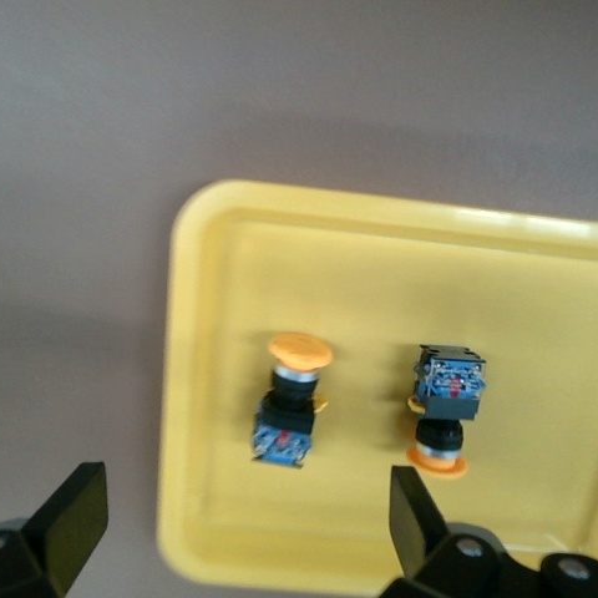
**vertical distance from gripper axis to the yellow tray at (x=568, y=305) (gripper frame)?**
Go 1.6 inches up.

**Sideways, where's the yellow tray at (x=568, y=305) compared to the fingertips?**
It comes to 7.6 inches right.

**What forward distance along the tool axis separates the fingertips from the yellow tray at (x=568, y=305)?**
I'd say 5.7 inches.

